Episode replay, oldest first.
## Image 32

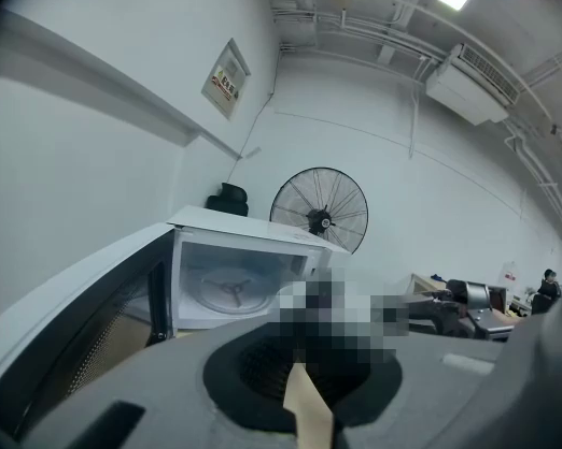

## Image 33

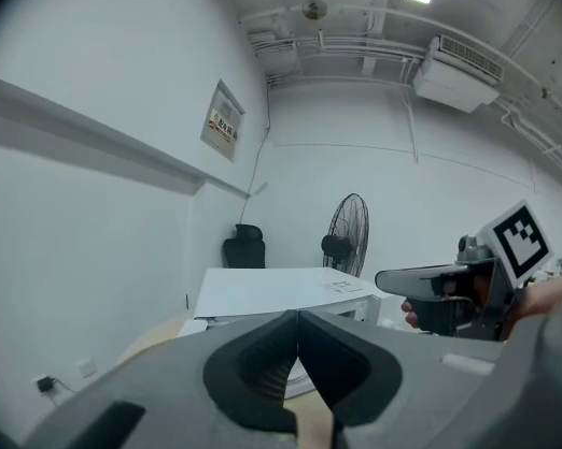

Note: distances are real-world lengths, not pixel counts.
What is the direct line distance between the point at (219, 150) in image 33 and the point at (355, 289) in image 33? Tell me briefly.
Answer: Roughly 132.6 cm.
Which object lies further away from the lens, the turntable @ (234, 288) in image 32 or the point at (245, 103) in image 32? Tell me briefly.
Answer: The point at (245, 103) in image 32 is further.
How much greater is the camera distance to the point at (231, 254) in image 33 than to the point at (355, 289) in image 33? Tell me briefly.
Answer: By about 100.8 cm.
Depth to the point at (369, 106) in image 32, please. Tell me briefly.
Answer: Estimated at 152.4 cm.
